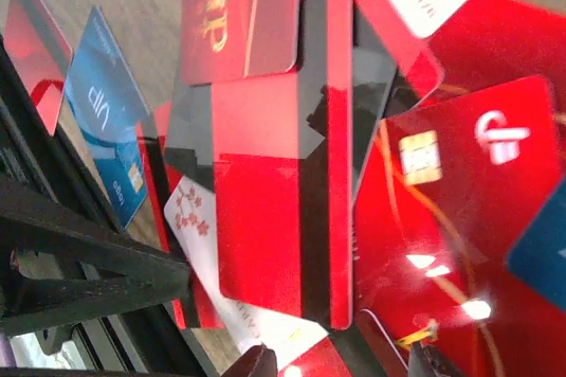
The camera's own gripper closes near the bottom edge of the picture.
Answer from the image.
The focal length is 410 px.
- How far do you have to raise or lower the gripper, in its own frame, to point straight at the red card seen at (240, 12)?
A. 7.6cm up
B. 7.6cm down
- A
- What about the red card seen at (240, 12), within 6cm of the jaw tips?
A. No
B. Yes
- A
